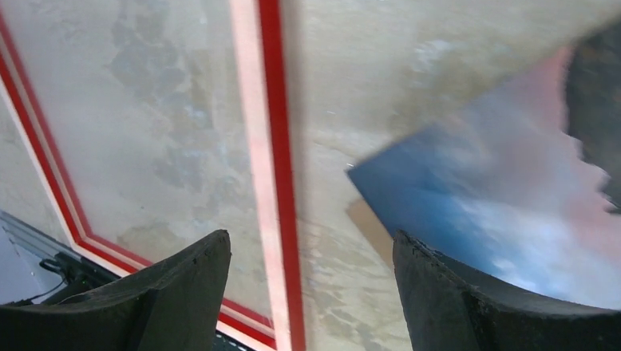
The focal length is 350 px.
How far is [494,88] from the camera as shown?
5.56 inches

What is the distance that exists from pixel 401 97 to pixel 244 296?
0.23 m

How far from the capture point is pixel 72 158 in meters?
0.37

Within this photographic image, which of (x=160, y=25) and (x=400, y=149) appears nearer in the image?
(x=400, y=149)

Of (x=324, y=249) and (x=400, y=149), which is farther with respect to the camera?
(x=324, y=249)

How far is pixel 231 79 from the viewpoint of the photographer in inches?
8.34

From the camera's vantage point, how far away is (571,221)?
0.14m

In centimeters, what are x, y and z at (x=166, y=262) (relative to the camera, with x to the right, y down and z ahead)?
(-4.3, 2.6, 10.4)

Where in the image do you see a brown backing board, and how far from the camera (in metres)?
(365, 223), 0.204 metres

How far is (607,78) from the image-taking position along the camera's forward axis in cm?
12.0

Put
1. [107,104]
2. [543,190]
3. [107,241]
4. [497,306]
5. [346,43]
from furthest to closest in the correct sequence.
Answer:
[107,241] > [107,104] > [346,43] > [543,190] > [497,306]

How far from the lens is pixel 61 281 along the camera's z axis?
0.55m

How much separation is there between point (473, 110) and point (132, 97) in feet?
0.81

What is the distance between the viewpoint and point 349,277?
0.23 meters

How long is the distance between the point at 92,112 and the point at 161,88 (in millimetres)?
108

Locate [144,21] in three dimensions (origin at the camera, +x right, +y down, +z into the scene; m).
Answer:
(-0.110, -0.102, 0.230)

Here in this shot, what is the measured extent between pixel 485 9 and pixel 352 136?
0.08 meters

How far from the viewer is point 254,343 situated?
32.5cm
